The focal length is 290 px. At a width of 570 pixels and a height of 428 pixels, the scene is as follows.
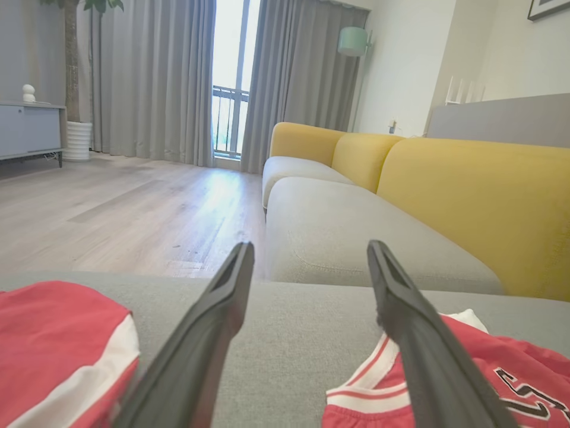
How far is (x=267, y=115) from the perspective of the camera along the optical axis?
3.577 meters

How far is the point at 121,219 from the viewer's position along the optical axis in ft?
5.307

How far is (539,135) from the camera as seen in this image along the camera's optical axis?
101.4 cm

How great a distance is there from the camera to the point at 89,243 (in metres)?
1.299

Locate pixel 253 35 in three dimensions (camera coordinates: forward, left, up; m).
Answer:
(3.479, 0.357, 2.076)

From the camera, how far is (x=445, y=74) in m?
1.731

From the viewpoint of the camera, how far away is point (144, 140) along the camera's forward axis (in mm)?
3563

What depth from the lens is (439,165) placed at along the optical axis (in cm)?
111.4

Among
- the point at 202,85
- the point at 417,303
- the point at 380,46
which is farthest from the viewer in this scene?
the point at 202,85

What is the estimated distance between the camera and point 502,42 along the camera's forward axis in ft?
5.219

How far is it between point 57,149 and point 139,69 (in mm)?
1432

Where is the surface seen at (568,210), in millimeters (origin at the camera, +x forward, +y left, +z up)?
(599, -653, 11)

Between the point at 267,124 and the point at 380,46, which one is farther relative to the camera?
the point at 267,124

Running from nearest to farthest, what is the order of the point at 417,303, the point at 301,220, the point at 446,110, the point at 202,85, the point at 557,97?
the point at 417,303
the point at 301,220
the point at 557,97
the point at 446,110
the point at 202,85

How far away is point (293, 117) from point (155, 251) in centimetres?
272.0

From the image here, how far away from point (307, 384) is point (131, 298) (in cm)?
24.2

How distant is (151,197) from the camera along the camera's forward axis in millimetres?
2087

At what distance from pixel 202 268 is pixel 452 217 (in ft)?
3.232

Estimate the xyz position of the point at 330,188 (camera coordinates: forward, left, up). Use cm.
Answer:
(136.3, -21.6, 11.8)

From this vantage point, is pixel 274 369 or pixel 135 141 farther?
pixel 135 141

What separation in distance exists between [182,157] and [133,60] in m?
1.134

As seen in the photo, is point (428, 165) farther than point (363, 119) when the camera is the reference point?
No

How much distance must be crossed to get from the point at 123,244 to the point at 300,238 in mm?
977
